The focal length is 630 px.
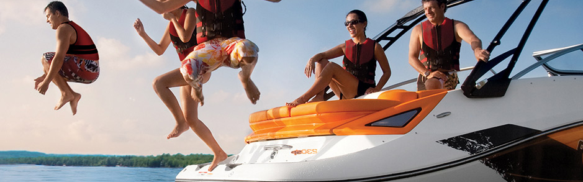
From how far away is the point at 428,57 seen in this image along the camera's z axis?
7447 mm

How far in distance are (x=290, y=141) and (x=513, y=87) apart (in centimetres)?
221

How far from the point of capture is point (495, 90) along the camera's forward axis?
20.6 feet

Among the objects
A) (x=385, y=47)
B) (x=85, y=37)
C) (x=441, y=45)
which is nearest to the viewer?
(x=85, y=37)

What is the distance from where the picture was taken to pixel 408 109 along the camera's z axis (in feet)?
19.9

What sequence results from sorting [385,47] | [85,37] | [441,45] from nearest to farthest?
1. [85,37]
2. [441,45]
3. [385,47]

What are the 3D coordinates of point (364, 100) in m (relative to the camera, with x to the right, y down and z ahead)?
(0.67, 0.08, 6.16)

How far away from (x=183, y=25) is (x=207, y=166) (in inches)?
94.5

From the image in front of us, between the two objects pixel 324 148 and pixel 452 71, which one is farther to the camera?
pixel 452 71

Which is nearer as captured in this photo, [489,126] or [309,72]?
[489,126]

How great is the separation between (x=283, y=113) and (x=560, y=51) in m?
3.02

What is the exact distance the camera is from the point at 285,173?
625 cm

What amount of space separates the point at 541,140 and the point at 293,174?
2.29 metres

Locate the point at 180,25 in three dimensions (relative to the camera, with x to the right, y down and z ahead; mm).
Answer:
(-1126, -668, 6277)

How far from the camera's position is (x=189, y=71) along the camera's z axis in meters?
5.02

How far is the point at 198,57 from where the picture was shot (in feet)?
16.4

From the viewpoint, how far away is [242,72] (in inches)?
205

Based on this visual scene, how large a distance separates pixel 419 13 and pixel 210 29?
163 inches

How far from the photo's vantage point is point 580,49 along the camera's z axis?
7.38 meters

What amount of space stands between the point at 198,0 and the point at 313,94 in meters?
1.95

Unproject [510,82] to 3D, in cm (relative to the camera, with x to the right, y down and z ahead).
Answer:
(207, -9, 640)

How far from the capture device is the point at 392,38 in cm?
885

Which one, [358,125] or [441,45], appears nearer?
[358,125]
